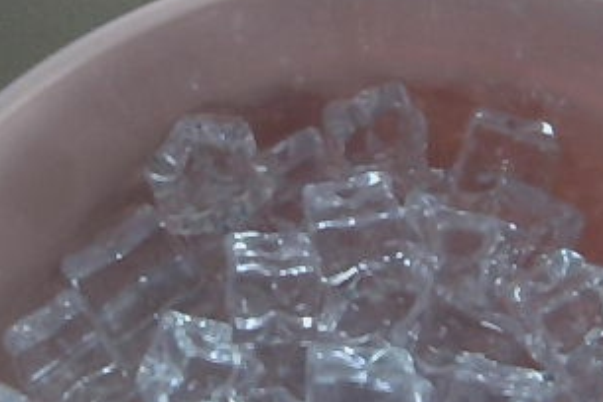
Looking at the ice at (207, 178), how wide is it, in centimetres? 2.3
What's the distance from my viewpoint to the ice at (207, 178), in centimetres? 19.2
